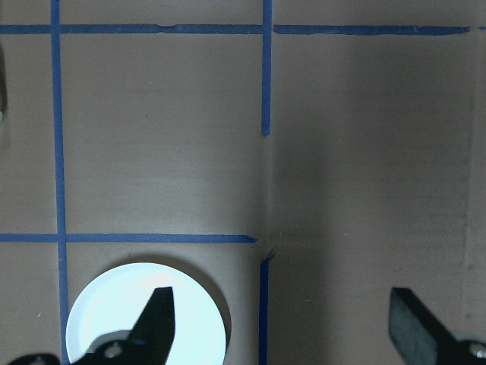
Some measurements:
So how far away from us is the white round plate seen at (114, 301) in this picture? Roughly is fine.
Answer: about 16 inches
